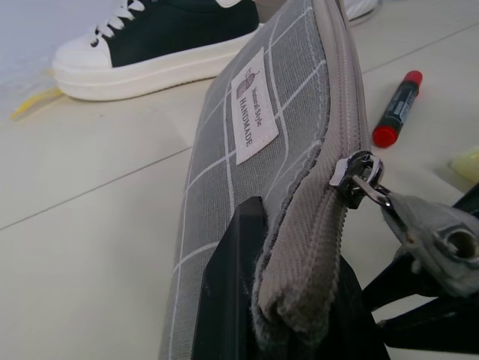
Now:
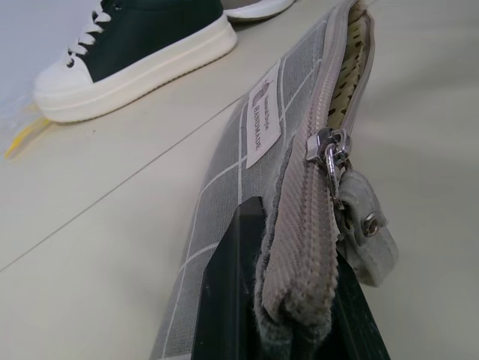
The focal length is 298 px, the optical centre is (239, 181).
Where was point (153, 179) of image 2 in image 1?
[141, 185]
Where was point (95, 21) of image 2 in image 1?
[128, 7]
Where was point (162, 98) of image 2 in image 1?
[175, 98]
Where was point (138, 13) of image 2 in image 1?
[172, 10]
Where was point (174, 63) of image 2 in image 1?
[195, 66]
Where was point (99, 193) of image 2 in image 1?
[87, 184]
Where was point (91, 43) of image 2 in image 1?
[120, 28]
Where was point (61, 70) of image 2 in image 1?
[84, 47]
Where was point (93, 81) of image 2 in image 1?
[113, 66]
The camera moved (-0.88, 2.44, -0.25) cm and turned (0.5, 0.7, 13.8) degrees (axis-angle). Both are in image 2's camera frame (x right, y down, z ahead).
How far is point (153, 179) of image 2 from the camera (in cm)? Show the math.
In image 1: (141, 185)
Lens distortion: small
Corrected for the turn = (141, 185) rotated by (-0.5, -0.7, -13.8) degrees = (141, 211)
Disparity in y = 211 - 179 = 32 px
Pixels from centre = 211 - 181 = 30 px
Depth = (focal length * move down - pixels from centre * move ahead) / disparity = (298 * 2.44 - 30 * (-0.25)) / 32 = (727.12 - (-7.5)) / 32 = 734.62 / 32 = 23.0 cm
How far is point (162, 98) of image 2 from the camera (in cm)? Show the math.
In image 1: (175, 98)
Lens distortion: small
Corrected for the turn = (175, 98) rotated by (-0.5, -0.7, -13.8) degrees = (154, 119)
Disparity in y = 119 - 98 = 21 px
Pixels from centre = 119 - 181 = -62 px
Depth = (focal length * move down - pixels from centre * move ahead) / disparity = (298 * 2.44 - (-62) * (-0.25)) / 21 = (727.12 - 15.5) / 21 = 711.62 / 21 = 33.9 cm
